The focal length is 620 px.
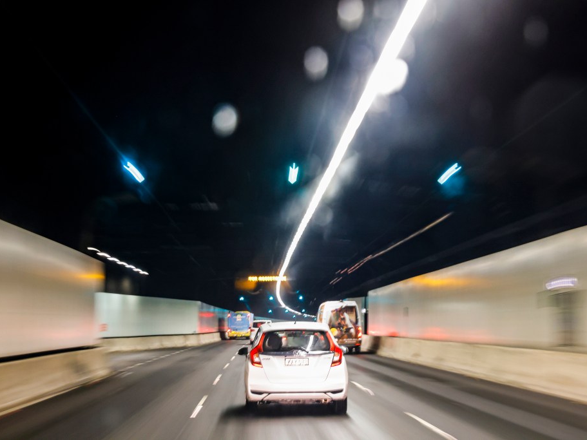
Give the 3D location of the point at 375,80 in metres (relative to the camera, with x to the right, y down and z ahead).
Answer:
(1.55, -2.64, 11.84)

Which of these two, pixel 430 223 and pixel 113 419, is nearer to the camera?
pixel 113 419

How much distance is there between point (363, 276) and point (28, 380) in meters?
40.7

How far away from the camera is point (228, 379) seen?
18929 millimetres

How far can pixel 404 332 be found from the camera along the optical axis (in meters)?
33.8

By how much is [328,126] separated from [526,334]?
28.7 ft

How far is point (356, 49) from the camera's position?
34.7ft

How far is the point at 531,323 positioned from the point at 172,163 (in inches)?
434

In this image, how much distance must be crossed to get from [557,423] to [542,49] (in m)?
6.44

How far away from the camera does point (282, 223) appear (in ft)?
88.8

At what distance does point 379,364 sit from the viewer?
26.8 meters

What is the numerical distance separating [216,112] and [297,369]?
5.68m

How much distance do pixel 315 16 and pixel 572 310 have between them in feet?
32.5

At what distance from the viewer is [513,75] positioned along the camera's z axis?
38.5ft

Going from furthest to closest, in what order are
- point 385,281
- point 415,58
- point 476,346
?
point 385,281 > point 476,346 > point 415,58

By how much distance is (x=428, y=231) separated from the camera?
29618 millimetres

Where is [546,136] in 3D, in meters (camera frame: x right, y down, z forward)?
(6.29, -2.08, 15.53)

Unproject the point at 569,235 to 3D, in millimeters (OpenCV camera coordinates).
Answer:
(6781, 380, 15343)

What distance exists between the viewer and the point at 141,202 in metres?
22.3

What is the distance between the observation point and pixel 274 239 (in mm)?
31738

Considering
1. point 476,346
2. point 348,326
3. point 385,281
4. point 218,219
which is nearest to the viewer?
point 476,346

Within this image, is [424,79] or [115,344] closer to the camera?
[424,79]

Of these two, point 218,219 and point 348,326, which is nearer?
point 218,219
